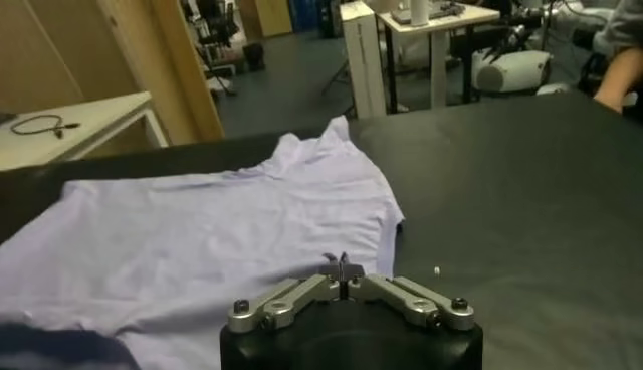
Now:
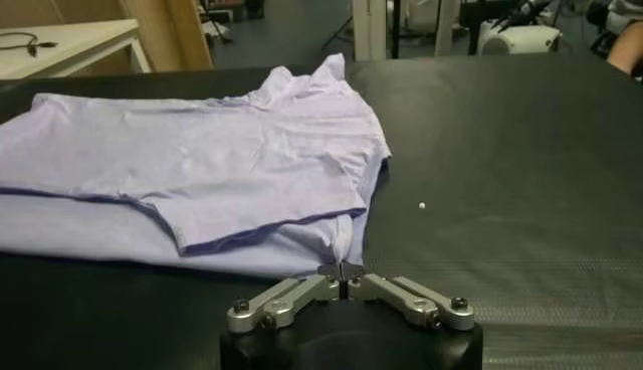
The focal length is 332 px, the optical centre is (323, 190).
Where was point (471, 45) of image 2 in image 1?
[465, 76]
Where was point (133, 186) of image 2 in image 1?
[165, 270]
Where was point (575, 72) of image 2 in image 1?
[567, 114]
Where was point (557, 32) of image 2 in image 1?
[547, 55]
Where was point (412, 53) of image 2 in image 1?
[409, 91]
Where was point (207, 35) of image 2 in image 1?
[212, 91]
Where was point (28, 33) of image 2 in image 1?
[54, 115]
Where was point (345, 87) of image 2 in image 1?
[351, 148]
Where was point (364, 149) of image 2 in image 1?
[377, 213]
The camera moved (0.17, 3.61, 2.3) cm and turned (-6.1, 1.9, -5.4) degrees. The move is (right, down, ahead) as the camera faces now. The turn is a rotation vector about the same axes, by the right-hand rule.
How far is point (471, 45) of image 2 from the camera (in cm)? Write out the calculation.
Same point in image 1: (465, 76)
Lens distortion: small
With the camera's turn undone = (465, 76) rotated by (6.1, -1.9, 5.4) degrees = (470, 51)
Disparity in y = 51 − 45 = 6 px, too small to triangulate
Depth by eye ≈ 206.4 cm
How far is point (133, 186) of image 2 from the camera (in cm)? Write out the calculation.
Same point in image 1: (165, 270)
Lens distortion: small
With the camera's turn undone = (165, 270) rotated by (6.1, -1.9, 5.4) degrees = (149, 219)
Disparity in y = 219 − 186 = 33 px
Pixels from centre = 219 − 190 = 29 px
Depth = (focal length × move down − pixels from centre × move ahead) / disparity = (332 × 3.61 − 29 × 2.3) / 33 = (1198.52 − 66.7) / 33 = 1131.82 / 33 = 34.3 cm
